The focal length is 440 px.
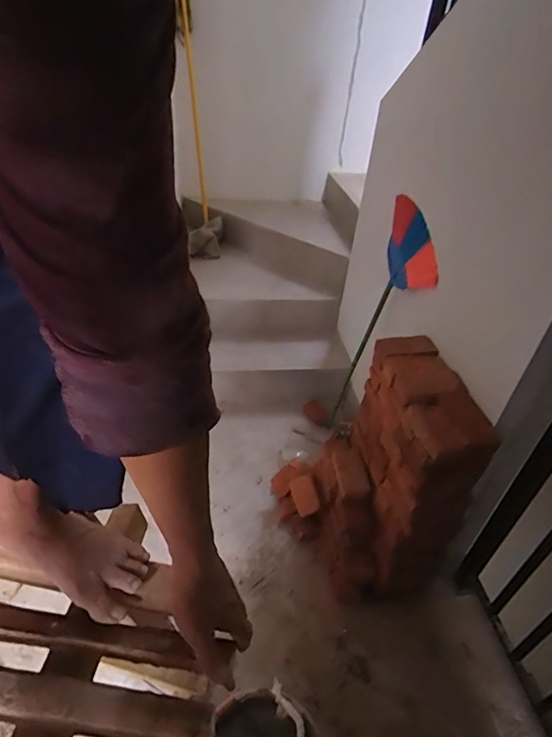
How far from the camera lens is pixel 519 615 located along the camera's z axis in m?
1.111

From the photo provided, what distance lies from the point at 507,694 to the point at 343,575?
0.484m

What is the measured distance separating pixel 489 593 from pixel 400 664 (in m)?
0.316

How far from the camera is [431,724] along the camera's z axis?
43.84 inches

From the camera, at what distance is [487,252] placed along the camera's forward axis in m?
1.055

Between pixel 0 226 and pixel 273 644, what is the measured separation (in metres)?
1.392

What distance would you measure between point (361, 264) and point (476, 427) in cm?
85.1

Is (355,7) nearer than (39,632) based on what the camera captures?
No

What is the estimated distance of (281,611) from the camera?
135.0cm

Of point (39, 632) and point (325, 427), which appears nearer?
point (39, 632)

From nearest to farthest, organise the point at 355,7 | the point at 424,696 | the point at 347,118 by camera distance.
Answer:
the point at 424,696
the point at 355,7
the point at 347,118

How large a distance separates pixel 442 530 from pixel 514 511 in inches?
9.74

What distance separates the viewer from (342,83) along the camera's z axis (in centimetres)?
190.7

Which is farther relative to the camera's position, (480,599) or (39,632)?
(480,599)

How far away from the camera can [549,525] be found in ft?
3.551

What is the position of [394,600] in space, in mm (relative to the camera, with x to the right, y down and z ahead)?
(359, 703, 1333)

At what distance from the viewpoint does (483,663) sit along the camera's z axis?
1153 millimetres

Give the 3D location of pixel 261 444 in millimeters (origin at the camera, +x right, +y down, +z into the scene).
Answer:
(-58, 301, 1745)

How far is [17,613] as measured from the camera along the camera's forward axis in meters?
0.486

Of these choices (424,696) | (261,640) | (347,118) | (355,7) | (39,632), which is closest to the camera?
(39,632)

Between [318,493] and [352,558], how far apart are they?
240 mm

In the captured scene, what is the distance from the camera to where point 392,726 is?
112.7 cm

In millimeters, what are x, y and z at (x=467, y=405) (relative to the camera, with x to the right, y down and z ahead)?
(472, 91, 1087)
